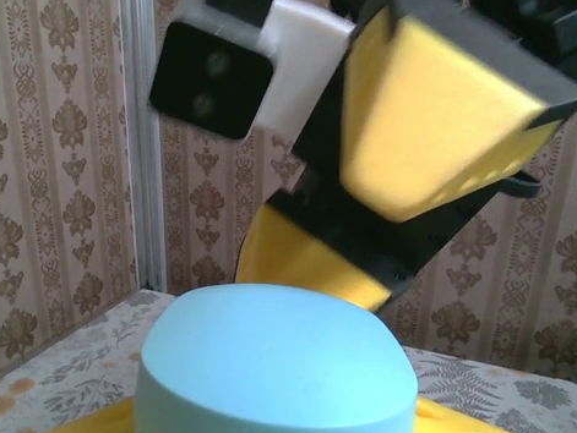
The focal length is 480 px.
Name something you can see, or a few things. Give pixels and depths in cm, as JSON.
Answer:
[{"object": "case", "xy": [275, 407], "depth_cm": 5.0}]

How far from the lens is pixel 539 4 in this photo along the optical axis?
20.9 centimetres

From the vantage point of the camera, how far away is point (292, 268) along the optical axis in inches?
6.26

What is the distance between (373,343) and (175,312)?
0.093 feet

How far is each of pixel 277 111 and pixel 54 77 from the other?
577 millimetres

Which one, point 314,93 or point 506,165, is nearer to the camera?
point 506,165

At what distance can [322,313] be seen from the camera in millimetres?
70

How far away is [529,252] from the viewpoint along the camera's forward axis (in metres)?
0.660

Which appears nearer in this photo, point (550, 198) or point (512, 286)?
point (550, 198)

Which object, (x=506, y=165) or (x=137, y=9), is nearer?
(x=506, y=165)

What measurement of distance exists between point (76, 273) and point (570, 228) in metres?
0.709

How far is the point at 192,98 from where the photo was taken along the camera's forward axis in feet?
0.586

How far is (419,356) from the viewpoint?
664 mm

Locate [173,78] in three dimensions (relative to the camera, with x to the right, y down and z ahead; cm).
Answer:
(-4.2, -5.0, 17.5)

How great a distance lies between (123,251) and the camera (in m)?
0.833

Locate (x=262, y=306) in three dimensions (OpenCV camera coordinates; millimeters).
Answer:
(-4, 13, 69)

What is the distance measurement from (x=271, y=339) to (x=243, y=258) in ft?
0.362

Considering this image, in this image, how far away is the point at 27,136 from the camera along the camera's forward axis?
2.027 feet
